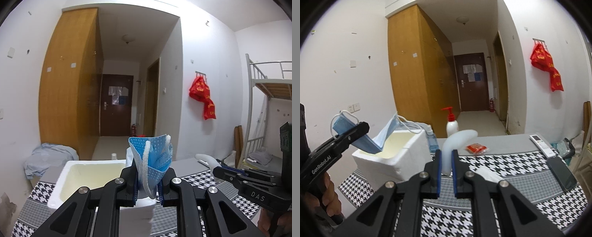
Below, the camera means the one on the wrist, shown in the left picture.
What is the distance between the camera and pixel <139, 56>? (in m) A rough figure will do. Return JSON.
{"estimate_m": 3.3}
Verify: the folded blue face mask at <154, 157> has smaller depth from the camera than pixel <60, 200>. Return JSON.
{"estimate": true}
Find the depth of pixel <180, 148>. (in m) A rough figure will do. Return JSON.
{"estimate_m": 1.5}
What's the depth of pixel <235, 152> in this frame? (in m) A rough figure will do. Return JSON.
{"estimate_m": 1.7}
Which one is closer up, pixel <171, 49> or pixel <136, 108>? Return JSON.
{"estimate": "pixel <171, 49>"}
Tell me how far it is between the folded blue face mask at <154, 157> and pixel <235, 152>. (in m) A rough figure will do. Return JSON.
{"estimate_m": 2.5}
